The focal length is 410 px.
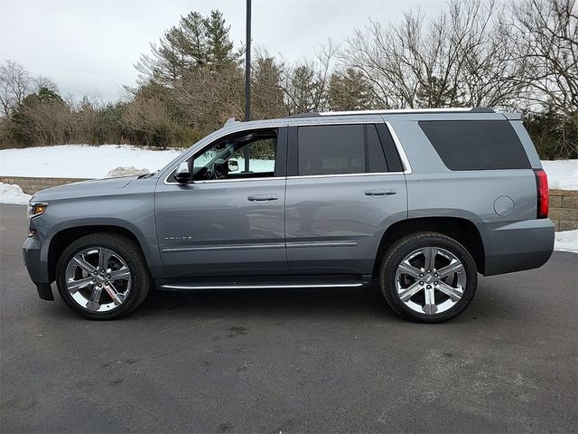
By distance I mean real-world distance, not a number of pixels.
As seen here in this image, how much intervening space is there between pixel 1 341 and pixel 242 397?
2366 mm

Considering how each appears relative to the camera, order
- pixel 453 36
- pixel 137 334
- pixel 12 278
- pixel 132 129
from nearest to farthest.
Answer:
pixel 137 334, pixel 12 278, pixel 453 36, pixel 132 129

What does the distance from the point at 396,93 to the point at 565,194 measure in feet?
28.9

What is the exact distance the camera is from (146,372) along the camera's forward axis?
3.04m

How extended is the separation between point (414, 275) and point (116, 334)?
108 inches

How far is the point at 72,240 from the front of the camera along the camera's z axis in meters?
4.09

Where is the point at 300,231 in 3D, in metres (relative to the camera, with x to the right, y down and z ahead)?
(0.10, 0.14, 3.77)

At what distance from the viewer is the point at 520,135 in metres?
3.82

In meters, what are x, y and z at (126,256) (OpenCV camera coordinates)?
(-1.53, 0.37, 3.85)

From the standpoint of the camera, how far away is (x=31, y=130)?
28.1 metres

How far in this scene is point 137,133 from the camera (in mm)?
24656

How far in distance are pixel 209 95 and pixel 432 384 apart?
711 inches

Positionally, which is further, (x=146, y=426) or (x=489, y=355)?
(x=489, y=355)

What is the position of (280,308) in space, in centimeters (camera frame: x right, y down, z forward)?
(-9, 96, 429)

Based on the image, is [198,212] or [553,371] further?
[198,212]

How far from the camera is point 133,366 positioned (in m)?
3.12

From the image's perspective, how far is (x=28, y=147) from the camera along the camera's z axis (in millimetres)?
27406

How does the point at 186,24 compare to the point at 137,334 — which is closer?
the point at 137,334

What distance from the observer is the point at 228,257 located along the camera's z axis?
12.6ft

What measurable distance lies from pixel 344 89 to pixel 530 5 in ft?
21.5

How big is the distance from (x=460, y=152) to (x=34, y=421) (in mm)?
3867

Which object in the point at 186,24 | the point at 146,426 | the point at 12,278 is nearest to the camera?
the point at 146,426

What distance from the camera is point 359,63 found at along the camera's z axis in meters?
15.6
